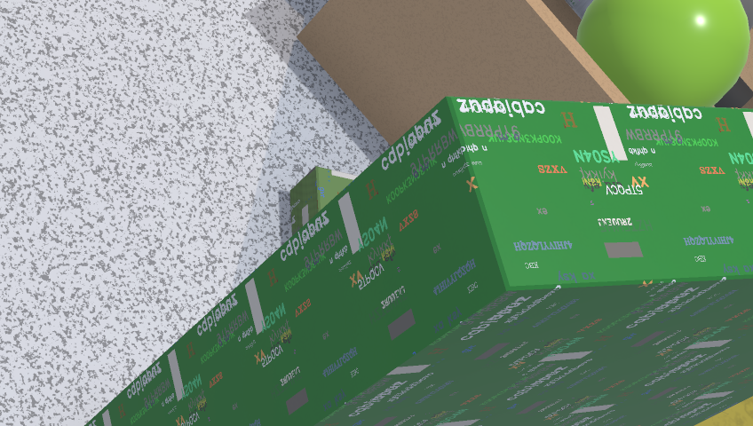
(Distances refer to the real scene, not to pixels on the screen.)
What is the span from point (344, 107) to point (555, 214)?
14.45 inches

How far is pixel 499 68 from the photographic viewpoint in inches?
26.63

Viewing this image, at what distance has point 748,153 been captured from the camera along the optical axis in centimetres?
42.8

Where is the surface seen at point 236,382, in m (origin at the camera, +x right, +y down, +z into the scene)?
(-0.042, 0.051, 0.465)

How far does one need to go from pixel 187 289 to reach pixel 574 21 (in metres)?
0.309

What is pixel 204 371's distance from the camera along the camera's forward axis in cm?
48.2

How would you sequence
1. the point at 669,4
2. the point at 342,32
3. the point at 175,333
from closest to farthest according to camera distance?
the point at 175,333 → the point at 669,4 → the point at 342,32

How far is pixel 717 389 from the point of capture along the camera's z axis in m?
0.530

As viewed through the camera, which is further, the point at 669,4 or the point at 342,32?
the point at 342,32

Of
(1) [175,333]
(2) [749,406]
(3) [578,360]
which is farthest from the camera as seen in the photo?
(2) [749,406]

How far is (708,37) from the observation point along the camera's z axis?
26.63 inches

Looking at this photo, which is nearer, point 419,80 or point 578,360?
point 578,360

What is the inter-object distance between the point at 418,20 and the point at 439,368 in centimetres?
30.9

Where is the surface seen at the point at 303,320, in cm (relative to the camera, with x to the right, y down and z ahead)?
(-2.1, 3.0, 43.3)

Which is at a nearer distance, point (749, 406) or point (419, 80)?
point (419, 80)

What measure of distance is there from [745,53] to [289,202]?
217mm

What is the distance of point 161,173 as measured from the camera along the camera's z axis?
66.4 centimetres

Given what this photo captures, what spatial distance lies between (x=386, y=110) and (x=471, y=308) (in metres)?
0.366

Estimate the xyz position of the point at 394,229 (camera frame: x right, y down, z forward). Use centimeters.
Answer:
(0.5, 0.4, 39.6)

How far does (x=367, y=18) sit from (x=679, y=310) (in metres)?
0.323

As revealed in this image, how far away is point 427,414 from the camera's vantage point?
453mm

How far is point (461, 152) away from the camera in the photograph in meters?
0.373

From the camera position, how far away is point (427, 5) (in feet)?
2.237
